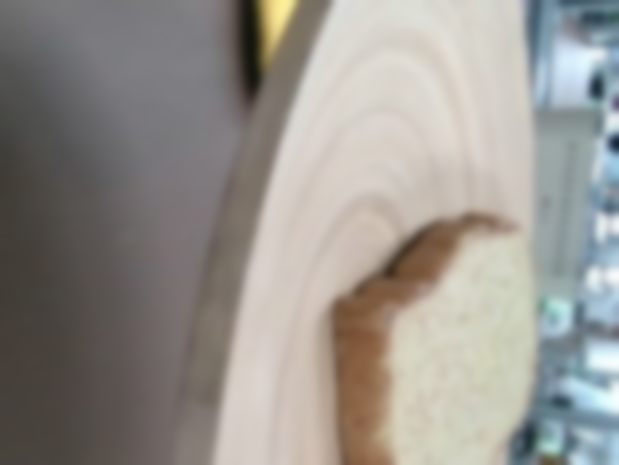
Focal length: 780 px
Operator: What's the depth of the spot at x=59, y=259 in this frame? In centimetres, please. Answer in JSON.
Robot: {"result_cm": 30.5}
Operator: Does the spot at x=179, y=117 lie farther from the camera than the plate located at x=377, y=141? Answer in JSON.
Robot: {"result": true}
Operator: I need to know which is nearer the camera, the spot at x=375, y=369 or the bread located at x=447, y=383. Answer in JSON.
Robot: {"result": "spot at x=375, y=369"}
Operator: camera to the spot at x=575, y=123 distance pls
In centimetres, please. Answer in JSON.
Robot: {"result_cm": 100.8}
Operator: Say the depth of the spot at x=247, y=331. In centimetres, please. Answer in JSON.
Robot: {"result_cm": 13.0}
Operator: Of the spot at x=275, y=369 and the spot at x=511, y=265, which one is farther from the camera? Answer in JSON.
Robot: {"result": "spot at x=511, y=265"}
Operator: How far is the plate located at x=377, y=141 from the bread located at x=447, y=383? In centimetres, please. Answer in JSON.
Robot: {"result_cm": 8.7}
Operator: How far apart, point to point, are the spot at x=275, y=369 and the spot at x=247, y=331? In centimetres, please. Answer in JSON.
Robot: {"result_cm": 6.4}
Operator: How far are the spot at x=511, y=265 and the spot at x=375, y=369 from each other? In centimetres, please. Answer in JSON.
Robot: {"result_cm": 8.9}
